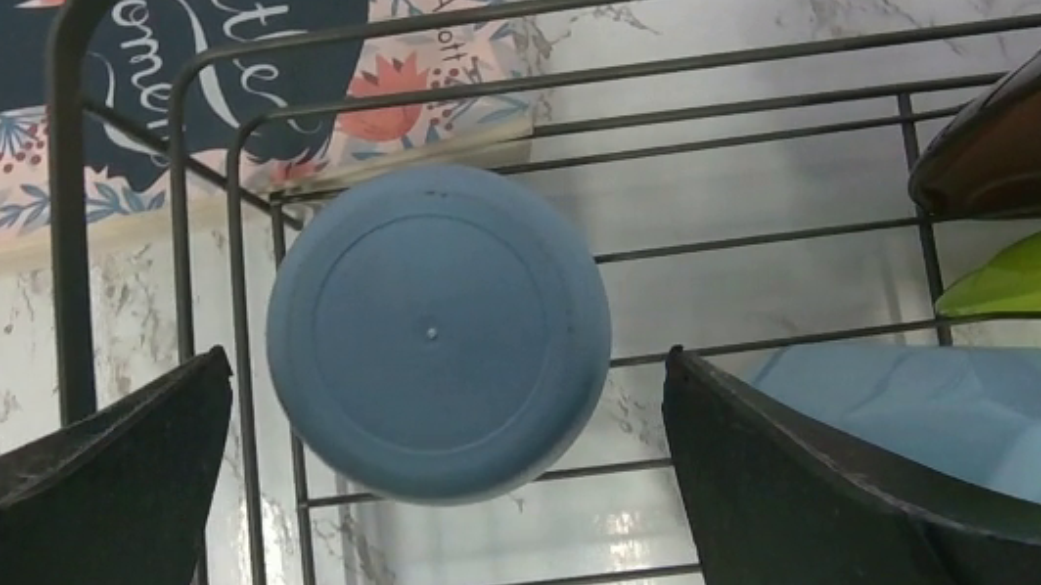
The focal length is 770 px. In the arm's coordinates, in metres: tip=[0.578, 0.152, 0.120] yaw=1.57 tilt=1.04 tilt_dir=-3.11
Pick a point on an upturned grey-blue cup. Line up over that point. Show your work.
Upturned grey-blue cup: at (437, 333)
Where the gripper would land: (444, 372)
Error right in the image ≈ 0.002 m
Error up in the image ≈ 0.005 m
Image right, in the arm's axes = (cos(yaw), sin(yaw)) = (cos(1.57), sin(1.57)) = (0.001, 1.000)
Image up, in the arm's axes = (-sin(yaw), cos(yaw)) = (-1.000, 0.001)
Move = error right × image right + error up × image up = 0.002 × (0.001, 1.000) + 0.005 × (-1.000, 0.001) = (-0.005, 0.002) m
Target = tip + move = (0.578, 0.152) + (-0.005, 0.002) = (0.573, 0.154) m
Length of the move = √((-0.005)² + 0.002²) = 0.005 m
Lined up to begin with (within 0.02 m)? 0.005 < 0.02, so yes
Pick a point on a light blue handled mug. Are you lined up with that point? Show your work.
Light blue handled mug: at (920, 404)
Where the gripper would land: (444, 372)
Error right in the image ≈ 0.085 m
Error up in the image ≈ -0.007 m
Image right, in the arm's axes = (cos(yaw), sin(yaw)) = (cos(1.57), sin(1.57)) = (0.001, 1.000)
Image up, in the arm's axes = (-sin(yaw), cos(yaw)) = (-1.000, 0.001)
Move = error right × image right + error up × image up = 0.085 × (0.001, 1.000) + (-0.007) × (-1.000, 0.001) = (0.007, 0.085) m
Target = tip + move = (0.578, 0.152) + (0.007, 0.085) = (0.585, 0.237) m
Length of the move = √(0.007² + 0.085²) = 0.085 m
Lined up (within 0.02 m)? 0.085 ≥ 0.02, so no
